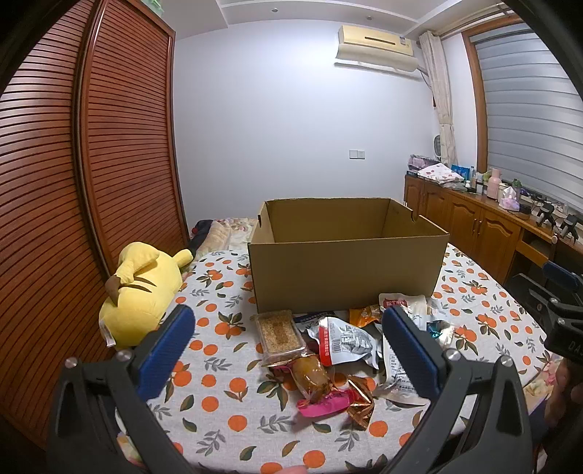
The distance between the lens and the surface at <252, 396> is 8.1 inches.
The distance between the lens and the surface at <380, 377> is 8.6 inches.
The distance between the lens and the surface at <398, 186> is 89.1 inches.
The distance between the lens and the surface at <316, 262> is 11.6 inches.
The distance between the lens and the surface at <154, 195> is 38.3 inches.
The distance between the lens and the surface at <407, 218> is 16.5 inches.
